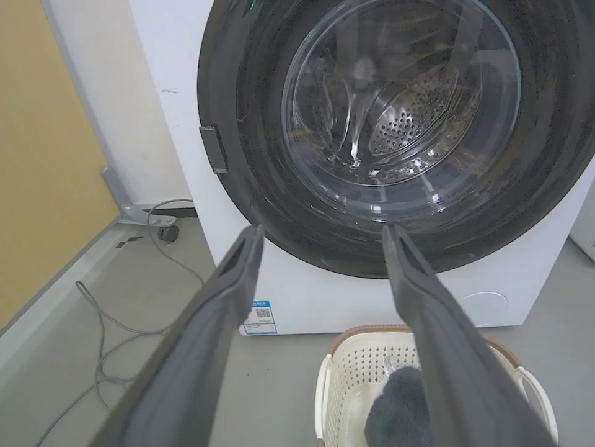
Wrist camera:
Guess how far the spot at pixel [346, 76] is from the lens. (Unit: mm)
389mm
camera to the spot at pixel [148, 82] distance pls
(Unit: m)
0.91m
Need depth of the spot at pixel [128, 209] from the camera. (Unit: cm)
112cm
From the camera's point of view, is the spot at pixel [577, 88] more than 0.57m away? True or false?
false
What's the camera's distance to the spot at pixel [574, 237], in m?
0.78m
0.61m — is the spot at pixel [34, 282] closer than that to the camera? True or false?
false
